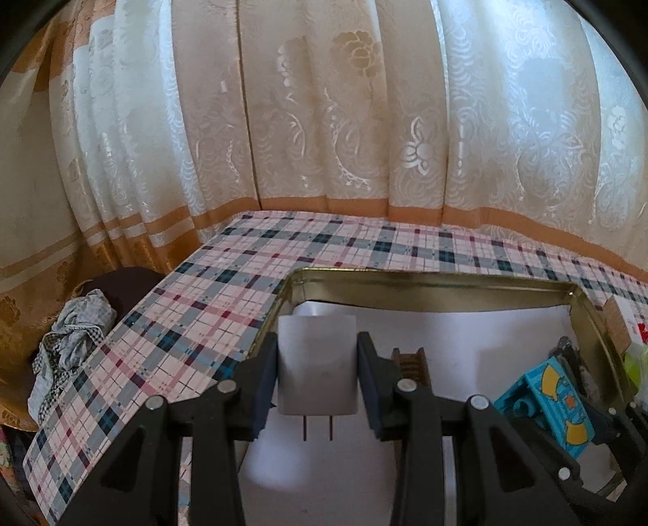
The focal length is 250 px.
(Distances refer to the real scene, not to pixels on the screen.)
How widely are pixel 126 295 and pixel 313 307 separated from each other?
0.62 m

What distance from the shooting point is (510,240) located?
29.2 cm

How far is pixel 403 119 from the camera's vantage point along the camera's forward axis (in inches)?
10.12

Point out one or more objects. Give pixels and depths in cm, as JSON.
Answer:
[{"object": "plaid cloth", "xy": [195, 308], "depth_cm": 24.7}]

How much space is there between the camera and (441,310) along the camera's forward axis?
0.20 m

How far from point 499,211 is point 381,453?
374 millimetres

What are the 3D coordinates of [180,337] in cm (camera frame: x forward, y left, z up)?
(21.4, 13.5, -6.0)

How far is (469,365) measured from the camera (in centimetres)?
15.4

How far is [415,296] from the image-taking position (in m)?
0.20

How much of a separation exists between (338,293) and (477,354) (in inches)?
5.04

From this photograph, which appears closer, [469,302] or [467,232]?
[469,302]

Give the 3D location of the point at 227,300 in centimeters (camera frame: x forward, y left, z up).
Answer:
(25.3, 9.5, -2.5)

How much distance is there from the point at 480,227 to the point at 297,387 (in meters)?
0.36

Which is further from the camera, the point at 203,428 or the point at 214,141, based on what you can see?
the point at 214,141

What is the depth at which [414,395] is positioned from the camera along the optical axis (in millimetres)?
71

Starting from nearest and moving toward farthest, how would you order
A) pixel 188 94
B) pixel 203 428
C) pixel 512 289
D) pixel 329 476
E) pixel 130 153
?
pixel 203 428
pixel 329 476
pixel 512 289
pixel 188 94
pixel 130 153

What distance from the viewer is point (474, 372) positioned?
0.15 m

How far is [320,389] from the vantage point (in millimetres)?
100
